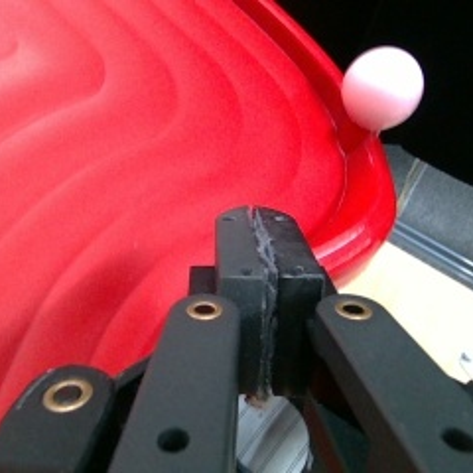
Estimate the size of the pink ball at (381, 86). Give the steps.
Physical span ≈ 3.1 cm
Endpoints: (355, 60), (409, 114)
Span in pixels = sqrt((409 - 355)^2 + (114 - 60)^2) = 76 px
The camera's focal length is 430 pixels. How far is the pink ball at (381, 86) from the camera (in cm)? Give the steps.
Distance = focal length * physical span / span in pixels = 430 * 3.1 / 76 = 17.5 cm
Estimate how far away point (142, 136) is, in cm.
14.4
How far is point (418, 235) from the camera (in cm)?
143.1
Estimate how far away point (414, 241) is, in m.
1.399
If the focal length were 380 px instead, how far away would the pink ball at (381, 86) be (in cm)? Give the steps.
Distance = focal length * physical span / span in pixels = 380 * 3.1 / 76 = 15.5 cm
